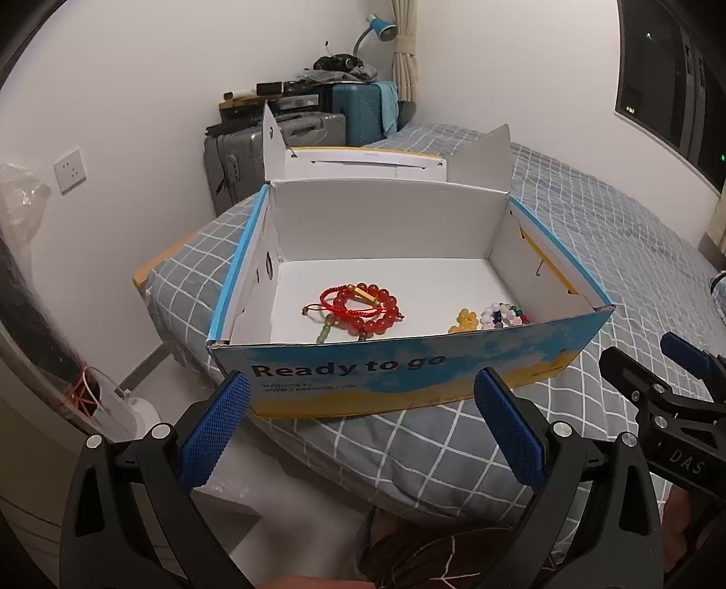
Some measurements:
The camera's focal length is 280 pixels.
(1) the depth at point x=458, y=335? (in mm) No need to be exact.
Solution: 160
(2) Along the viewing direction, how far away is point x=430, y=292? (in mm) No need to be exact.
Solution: 355
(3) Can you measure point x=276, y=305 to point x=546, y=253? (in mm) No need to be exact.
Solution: 333
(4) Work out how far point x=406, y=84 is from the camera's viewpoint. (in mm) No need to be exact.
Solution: 958
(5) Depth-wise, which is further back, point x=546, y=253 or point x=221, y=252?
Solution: point x=221, y=252
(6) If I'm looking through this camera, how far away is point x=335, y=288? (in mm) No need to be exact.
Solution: 327
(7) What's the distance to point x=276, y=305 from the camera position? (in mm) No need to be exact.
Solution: 320
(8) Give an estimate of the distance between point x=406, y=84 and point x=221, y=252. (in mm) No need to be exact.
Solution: 1130
